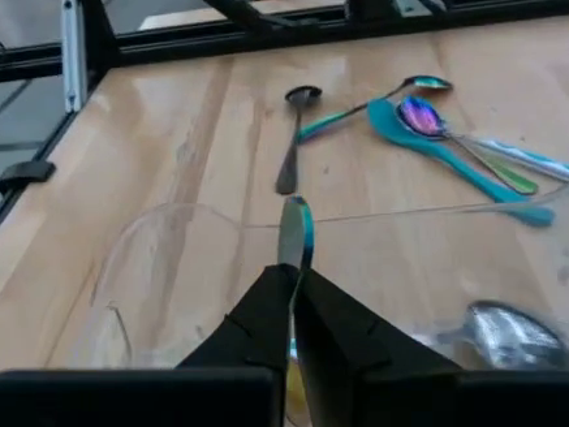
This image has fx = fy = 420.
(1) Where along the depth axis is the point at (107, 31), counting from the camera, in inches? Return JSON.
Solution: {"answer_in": 21.3}
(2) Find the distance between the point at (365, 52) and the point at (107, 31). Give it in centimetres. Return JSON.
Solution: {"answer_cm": 33.8}
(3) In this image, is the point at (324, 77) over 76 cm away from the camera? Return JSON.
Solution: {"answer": false}
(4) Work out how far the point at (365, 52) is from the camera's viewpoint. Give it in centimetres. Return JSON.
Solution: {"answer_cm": 50.8}
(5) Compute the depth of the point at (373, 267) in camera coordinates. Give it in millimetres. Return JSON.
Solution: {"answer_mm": 289}
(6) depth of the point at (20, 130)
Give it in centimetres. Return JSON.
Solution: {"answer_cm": 215.8}
